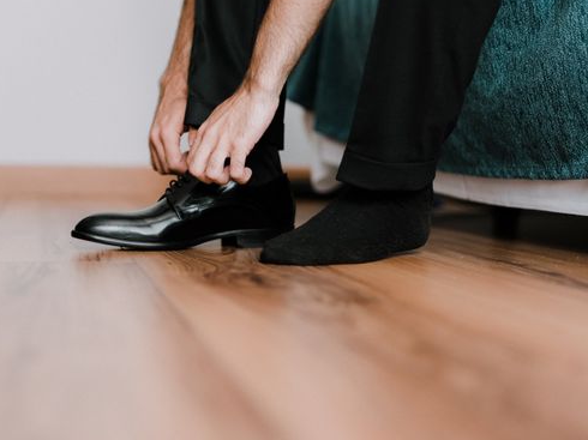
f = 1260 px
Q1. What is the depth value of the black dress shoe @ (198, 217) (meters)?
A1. The black dress shoe @ (198, 217) sits about 1.645 m away.

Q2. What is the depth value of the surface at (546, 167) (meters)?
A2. The surface at (546, 167) sits about 1.726 m away.

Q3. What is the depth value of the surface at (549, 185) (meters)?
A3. The surface at (549, 185) sits about 1.751 m away.

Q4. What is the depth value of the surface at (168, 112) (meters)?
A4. The surface at (168, 112) sits about 1.687 m away.

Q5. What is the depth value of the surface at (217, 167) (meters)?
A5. The surface at (217, 167) sits about 1.559 m away.

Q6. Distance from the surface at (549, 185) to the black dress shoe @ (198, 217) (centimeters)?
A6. I get 50.0 cm.

